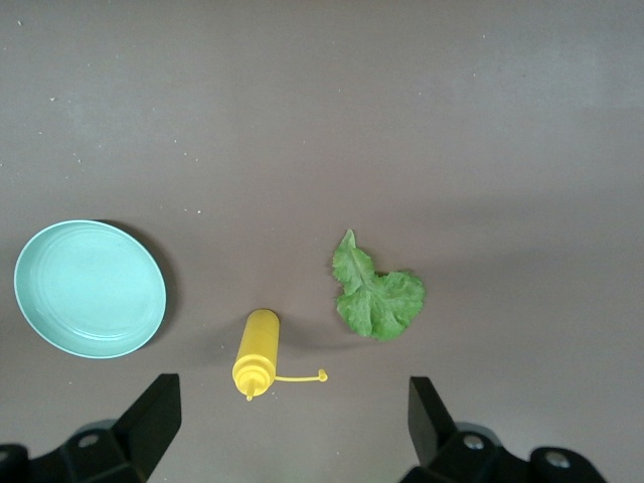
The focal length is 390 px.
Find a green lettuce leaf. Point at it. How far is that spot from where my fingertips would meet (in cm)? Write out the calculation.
Where the fingertips would meet: at (298, 384), depth ≈ 16.4 cm
Green lettuce leaf: at (378, 306), depth ≈ 55.5 cm
Ahead = object depth − fingertip depth = 55.5 − 16.4 = 39.1 cm
Right of the fingertips ≈ 8.8 cm
Down from the fingertips ≈ 3.0 cm
Distance = √(ahead² + right² + down²) = √(39.1² + 8.8² + 3.0²) = 40.2 cm
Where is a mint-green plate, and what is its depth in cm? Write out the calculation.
Pixel: (88, 284)
Opposite edges: (15, 289), (164, 289)
Size in the image = 164 − 15 = 149 px
Real size ≈ 19.7 cm
Distance = focal length × real size / size in the image = 390 × 19.7 / 149 = 51.6 cm
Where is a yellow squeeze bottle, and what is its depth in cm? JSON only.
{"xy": [254, 369], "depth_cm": 42.4}
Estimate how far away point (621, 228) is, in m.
0.549
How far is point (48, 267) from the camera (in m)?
0.530
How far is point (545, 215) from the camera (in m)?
0.541
